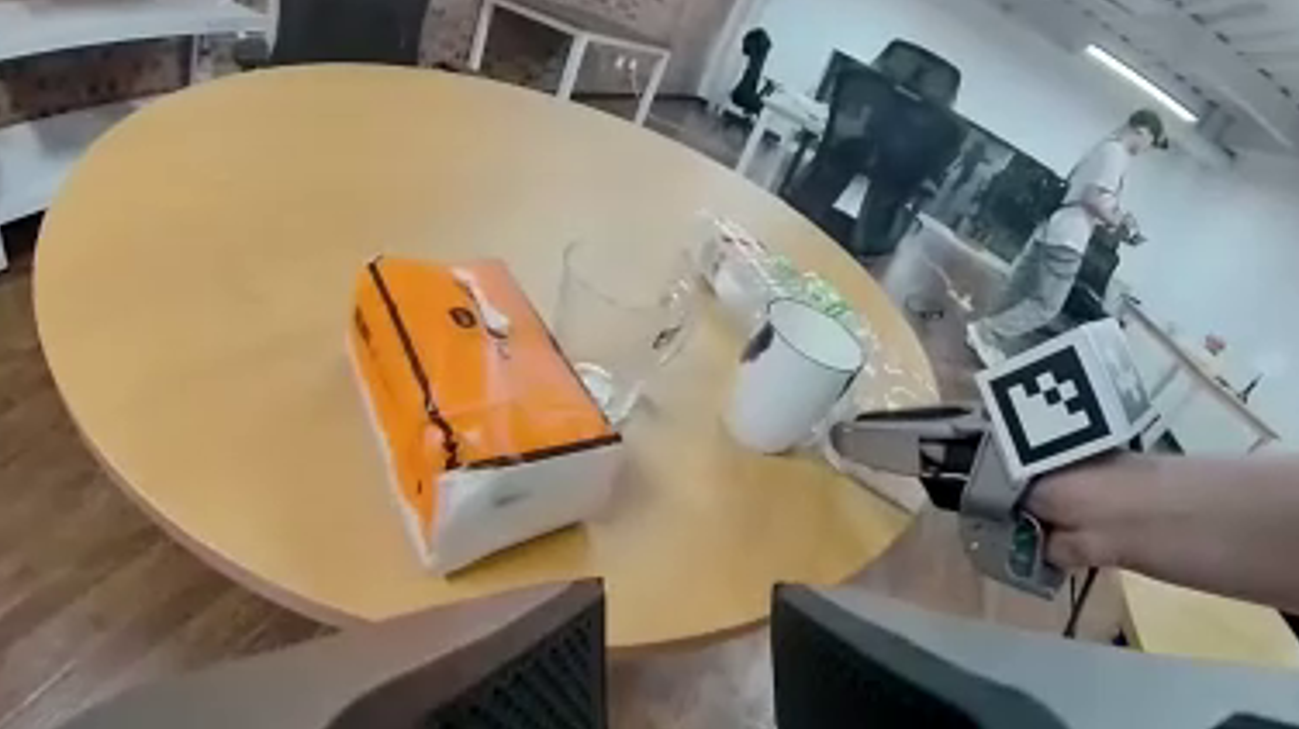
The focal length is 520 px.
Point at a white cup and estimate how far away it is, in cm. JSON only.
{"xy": [796, 367], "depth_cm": 32.4}
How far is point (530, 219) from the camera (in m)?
0.53
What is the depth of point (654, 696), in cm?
83.7
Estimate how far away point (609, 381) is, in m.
0.32
